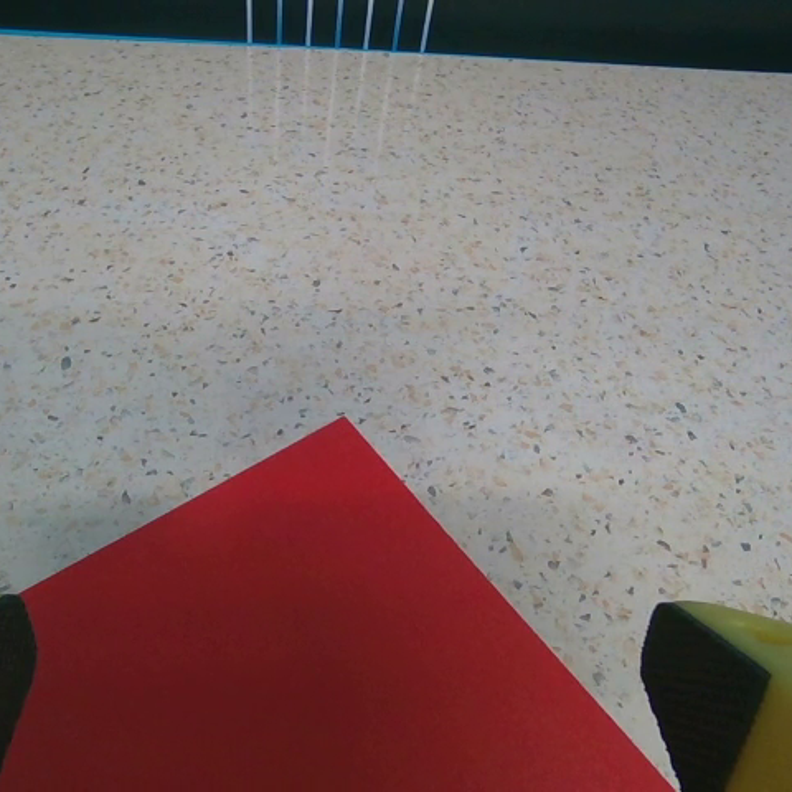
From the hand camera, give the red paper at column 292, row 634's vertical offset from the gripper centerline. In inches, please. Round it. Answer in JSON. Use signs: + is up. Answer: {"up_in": -2}
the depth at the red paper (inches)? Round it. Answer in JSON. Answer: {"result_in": 6}
